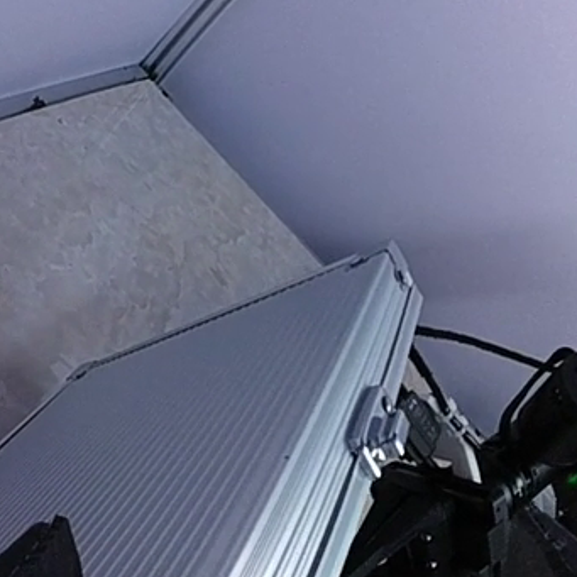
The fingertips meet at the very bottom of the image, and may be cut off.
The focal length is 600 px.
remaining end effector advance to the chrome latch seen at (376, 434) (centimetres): 6
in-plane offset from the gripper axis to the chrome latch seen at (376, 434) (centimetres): right by 3, down by 3
